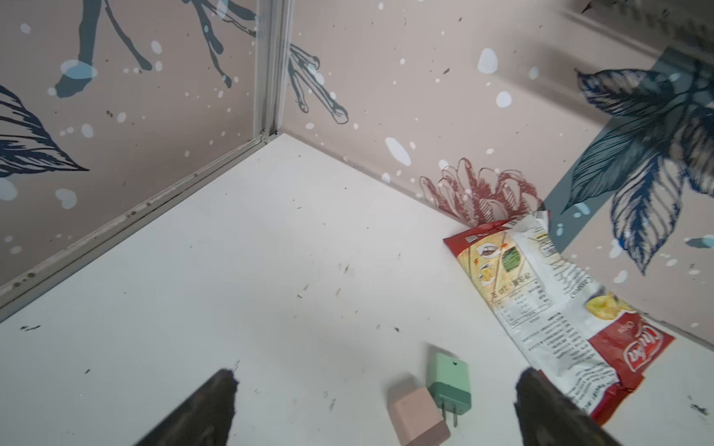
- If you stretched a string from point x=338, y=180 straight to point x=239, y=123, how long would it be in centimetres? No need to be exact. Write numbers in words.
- twenty-two centimetres
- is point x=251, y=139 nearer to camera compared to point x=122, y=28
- no
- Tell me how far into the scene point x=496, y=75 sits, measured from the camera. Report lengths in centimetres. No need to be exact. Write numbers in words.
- forty-four centimetres
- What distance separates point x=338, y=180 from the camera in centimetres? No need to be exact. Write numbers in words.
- fifty-two centimetres
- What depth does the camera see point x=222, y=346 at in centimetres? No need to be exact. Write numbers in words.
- thirty centimetres
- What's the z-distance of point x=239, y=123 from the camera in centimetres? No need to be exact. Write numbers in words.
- fifty-six centimetres
